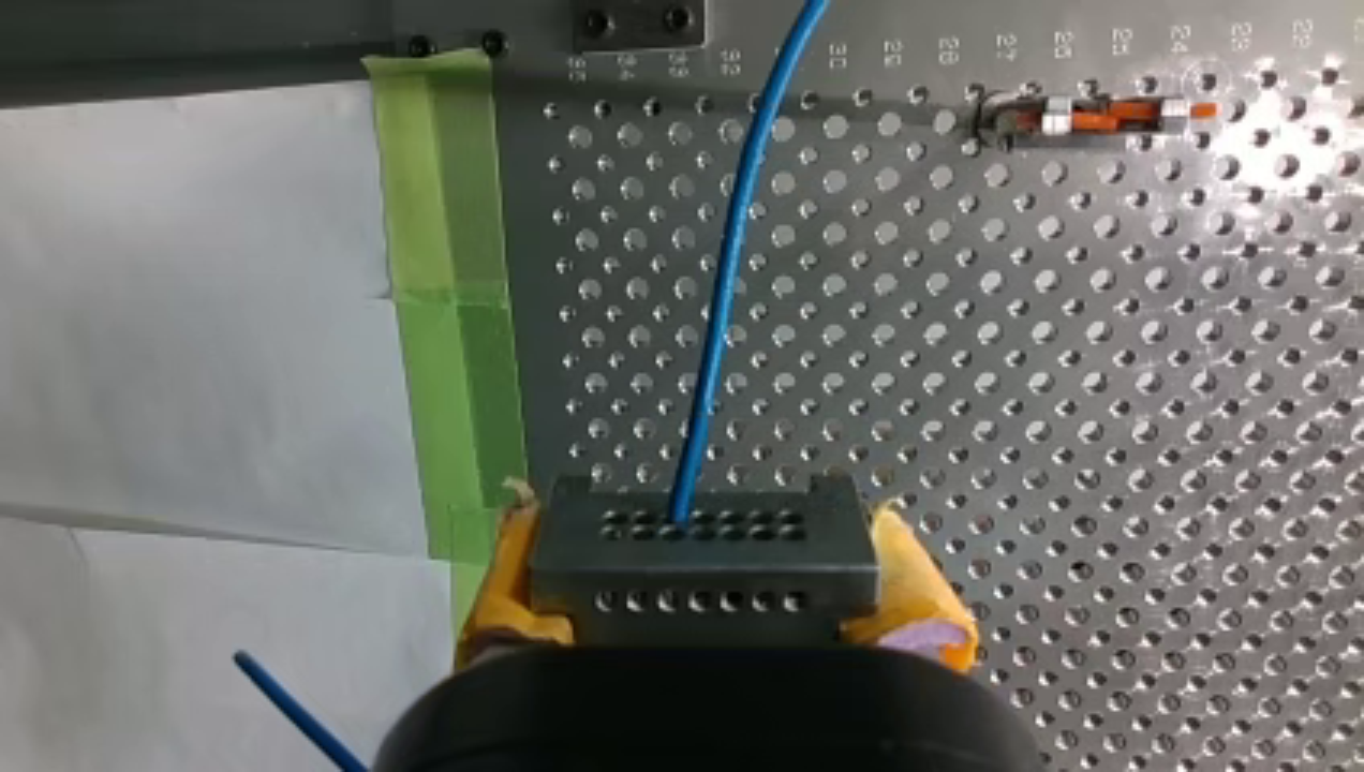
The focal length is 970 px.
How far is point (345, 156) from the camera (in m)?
0.399
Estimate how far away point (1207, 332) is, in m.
0.373
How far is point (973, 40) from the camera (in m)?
0.353
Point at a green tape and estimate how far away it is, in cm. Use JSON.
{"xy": [432, 91], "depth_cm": 38.6}
